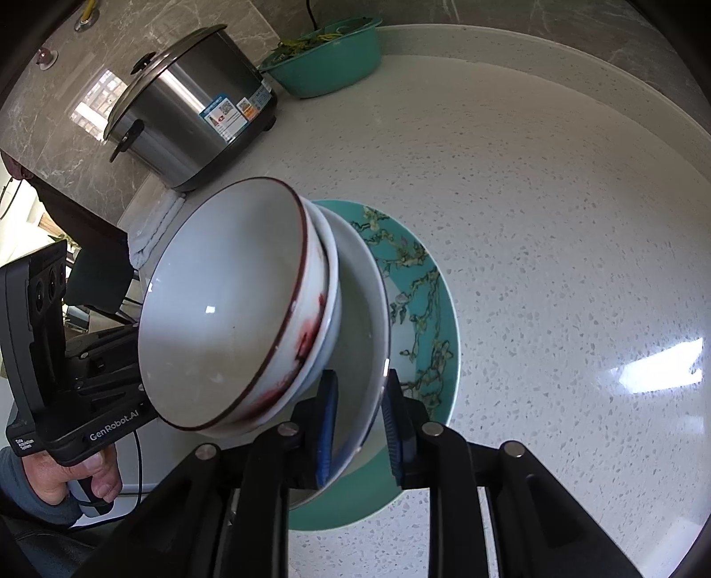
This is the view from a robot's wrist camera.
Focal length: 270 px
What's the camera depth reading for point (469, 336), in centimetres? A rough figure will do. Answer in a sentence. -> From the viewpoint of this photo, point (469, 336) is 15 cm away.
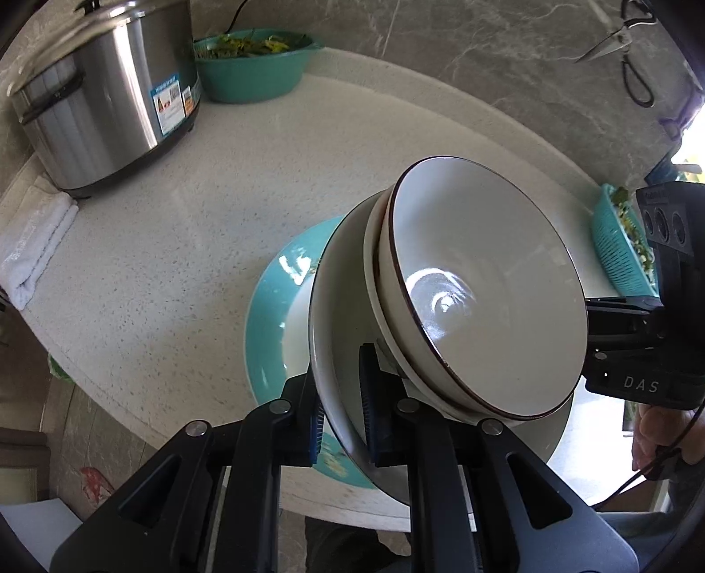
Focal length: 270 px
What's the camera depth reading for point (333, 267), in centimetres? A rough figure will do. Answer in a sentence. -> From the viewpoint of this photo, point (333, 267) is 10 cm away.
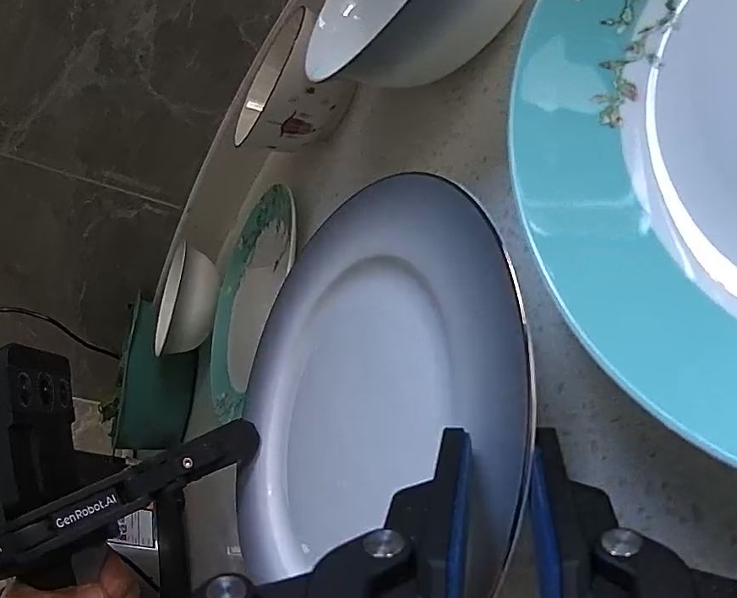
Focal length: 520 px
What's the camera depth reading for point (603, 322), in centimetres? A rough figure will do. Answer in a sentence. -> From the viewpoint of this photo, point (603, 322) is 10 cm away.
